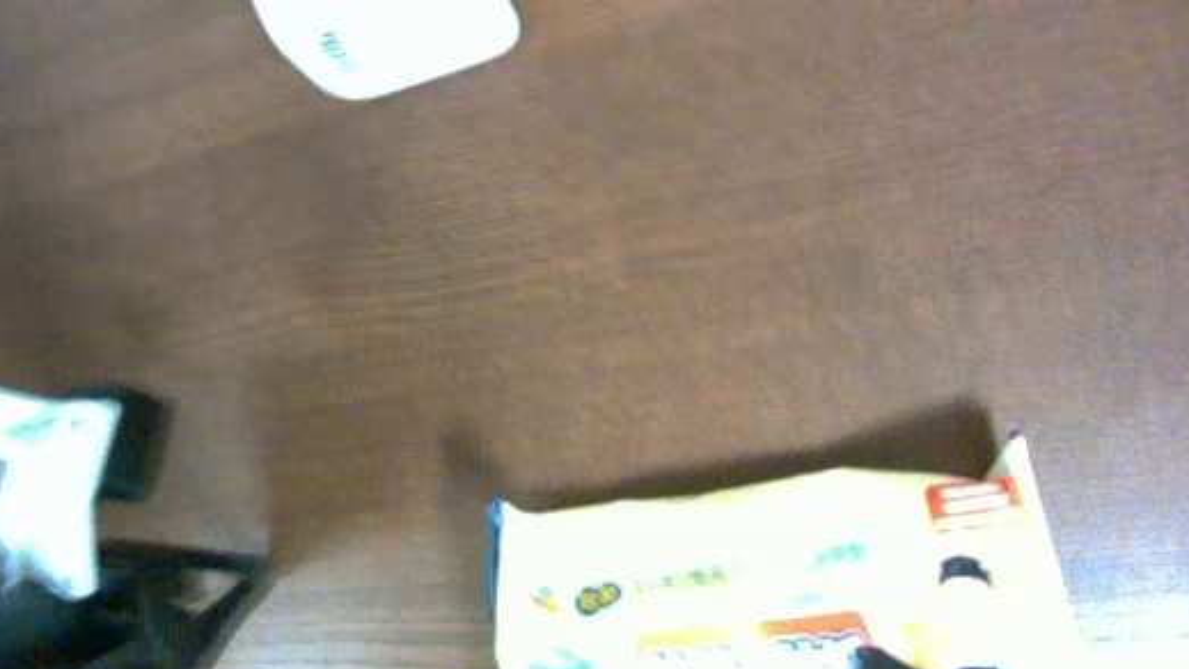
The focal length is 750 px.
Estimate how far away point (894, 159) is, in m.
0.275
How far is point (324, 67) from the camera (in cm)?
30.3
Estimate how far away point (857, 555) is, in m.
0.286
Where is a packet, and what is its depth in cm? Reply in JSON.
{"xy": [690, 608], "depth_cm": 30.6}
